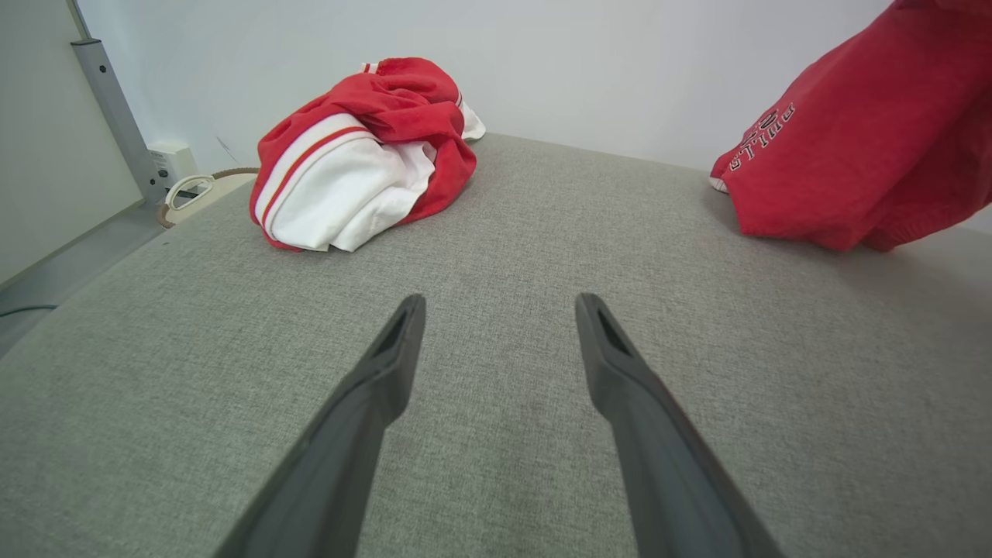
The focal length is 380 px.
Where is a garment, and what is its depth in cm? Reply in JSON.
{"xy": [853, 140], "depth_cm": 20.9}
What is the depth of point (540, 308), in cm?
20.6
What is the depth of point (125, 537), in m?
0.128
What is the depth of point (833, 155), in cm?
21.9
